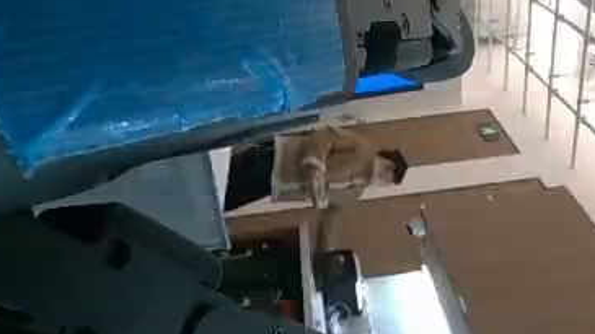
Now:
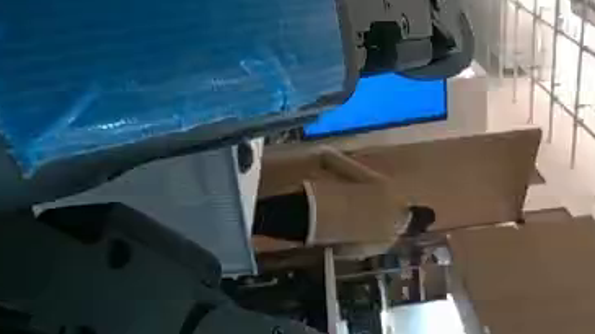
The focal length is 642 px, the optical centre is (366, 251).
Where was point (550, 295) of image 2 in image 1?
[524, 266]
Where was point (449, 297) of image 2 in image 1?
[423, 268]
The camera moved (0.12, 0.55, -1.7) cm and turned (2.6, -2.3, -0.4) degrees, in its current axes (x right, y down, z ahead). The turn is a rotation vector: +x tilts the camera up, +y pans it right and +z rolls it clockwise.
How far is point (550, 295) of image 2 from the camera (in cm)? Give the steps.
In image 1: (524, 266)
Lens distortion: small
Corrected for the turn = (524, 266) rotated by (-2.6, 2.3, 0.4) degrees = (552, 297)
Parallax in x = 552 - 550 = 2 px, too small to triangulate
Depth ≈ 296.3 cm
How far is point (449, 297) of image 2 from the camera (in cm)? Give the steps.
In image 1: (423, 268)
Lens distortion: small
Corrected for the turn = (423, 268) rotated by (-2.6, 2.3, 0.4) degrees = (449, 298)
Parallax in y = 298 - 297 = 1 px, too small to triangulate
Depth ≈ 328.0 cm
